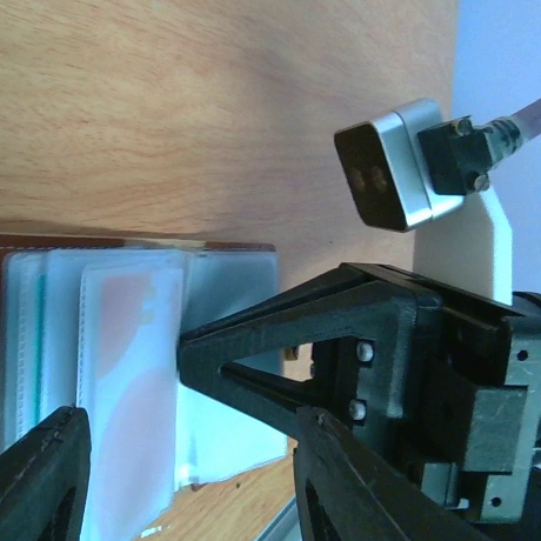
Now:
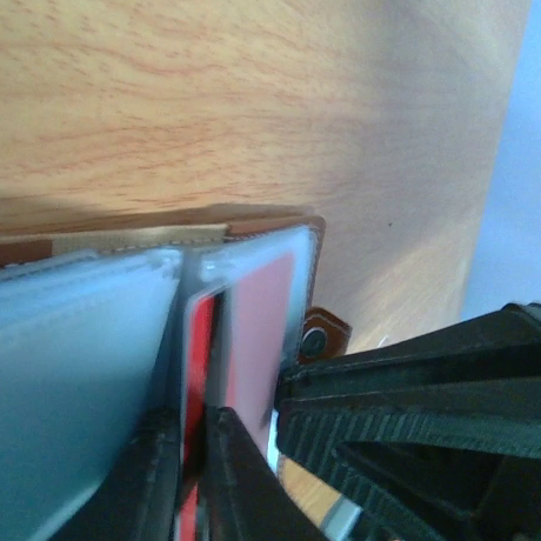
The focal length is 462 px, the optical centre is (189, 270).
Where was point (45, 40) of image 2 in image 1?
[102, 151]
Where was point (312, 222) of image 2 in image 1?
[259, 238]
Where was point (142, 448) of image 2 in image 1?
on the gripper
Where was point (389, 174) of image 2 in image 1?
[323, 205]
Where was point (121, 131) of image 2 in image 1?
[137, 188]
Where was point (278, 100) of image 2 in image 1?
[224, 164]
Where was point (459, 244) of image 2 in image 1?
hidden
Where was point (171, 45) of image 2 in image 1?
[159, 143]
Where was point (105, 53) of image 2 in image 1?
[128, 152]
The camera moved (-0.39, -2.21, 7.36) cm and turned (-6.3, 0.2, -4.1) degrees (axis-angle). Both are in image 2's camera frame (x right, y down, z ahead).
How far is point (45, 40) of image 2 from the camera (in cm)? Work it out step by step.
Same point in image 1: (102, 151)
Lens distortion: small
With the camera's turn undone = (102, 151) rotated by (6.3, -0.2, 4.1) degrees = (108, 89)
Parallax in x = 108 - 45 = 63 px
Pixels from centre = 108 - 189 = -81 px
Depth = (focal length × move right - pixels from centre × move ahead) / parallax = (462 × (-0.39) - (-81) × 7.36) / 63 = (-180.18 - (-596.16)) / 63 = 415.98 / 63 = 6.6 cm
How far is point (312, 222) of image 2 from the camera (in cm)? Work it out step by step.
Same point in image 1: (259, 238)
Lens distortion: small
With the camera's turn undone = (259, 238) rotated by (6.3, -0.2, 4.1) degrees = (262, 192)
Parallax in x = 262 - 312 = -50 px
Pixels from centre = 262 - 189 = 73 px
Depth = (focal length × move right - pixels from centre × move ahead) / parallax = (462 × (-0.39) - 73 × 7.36) / (-50) = (-180.18 - 537.28) / (-50) = -717.46 / (-50) = 14.3 cm
